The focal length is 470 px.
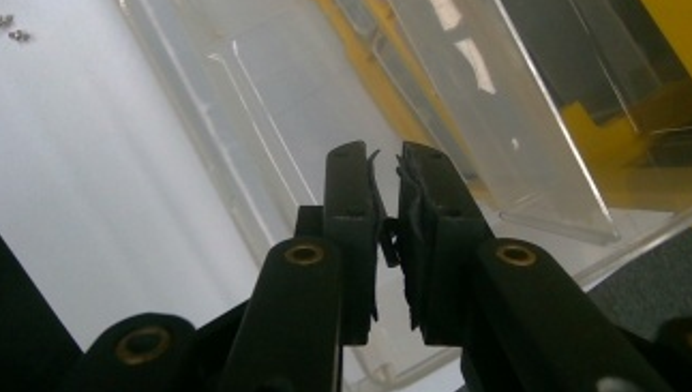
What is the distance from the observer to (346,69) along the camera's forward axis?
1.306ft

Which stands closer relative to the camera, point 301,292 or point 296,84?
point 301,292

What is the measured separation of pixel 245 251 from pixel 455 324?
332 millimetres

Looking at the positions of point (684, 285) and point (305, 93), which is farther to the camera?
point (684, 285)

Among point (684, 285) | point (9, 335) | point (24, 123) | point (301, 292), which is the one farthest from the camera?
point (684, 285)

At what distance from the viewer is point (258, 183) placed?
0.396 m

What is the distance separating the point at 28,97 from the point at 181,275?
0.635 ft

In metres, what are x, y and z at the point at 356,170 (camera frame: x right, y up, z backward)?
(0.002, 0.006, -0.107)

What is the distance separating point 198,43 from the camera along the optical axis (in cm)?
38.7

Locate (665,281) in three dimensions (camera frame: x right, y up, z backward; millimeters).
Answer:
(864, -231, -1265)

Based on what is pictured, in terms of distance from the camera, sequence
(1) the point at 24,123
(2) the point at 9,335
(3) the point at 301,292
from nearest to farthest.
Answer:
1. (3) the point at 301,292
2. (1) the point at 24,123
3. (2) the point at 9,335

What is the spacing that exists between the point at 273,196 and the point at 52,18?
236 mm

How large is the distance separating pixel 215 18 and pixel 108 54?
95 millimetres

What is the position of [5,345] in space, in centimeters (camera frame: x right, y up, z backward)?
(-31.6, -13.9, -43.7)

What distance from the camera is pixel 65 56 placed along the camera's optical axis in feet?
1.249

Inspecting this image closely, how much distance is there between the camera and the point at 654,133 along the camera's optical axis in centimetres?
18.4

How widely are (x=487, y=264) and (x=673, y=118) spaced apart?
0.155 m

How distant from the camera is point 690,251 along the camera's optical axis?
4.161ft

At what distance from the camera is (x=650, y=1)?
102mm

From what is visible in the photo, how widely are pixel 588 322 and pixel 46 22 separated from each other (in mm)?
454

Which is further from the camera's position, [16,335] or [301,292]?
[16,335]

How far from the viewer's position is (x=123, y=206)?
38.9 centimetres

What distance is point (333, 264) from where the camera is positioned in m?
0.073
